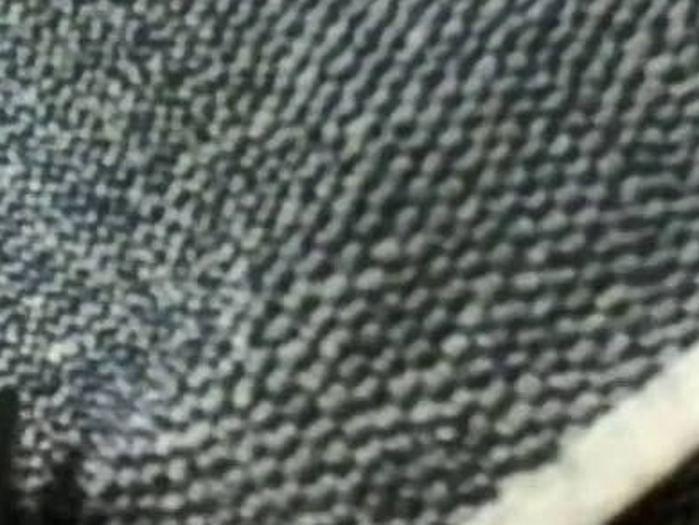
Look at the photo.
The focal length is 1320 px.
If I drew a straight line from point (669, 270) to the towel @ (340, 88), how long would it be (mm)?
around 41 millimetres

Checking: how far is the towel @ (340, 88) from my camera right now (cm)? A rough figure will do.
around 15 centimetres

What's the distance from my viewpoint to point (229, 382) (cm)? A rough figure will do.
around 15 centimetres

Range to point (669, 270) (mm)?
around 148 millimetres

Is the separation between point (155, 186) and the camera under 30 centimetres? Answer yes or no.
yes

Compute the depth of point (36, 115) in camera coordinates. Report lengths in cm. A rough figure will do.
around 17 centimetres

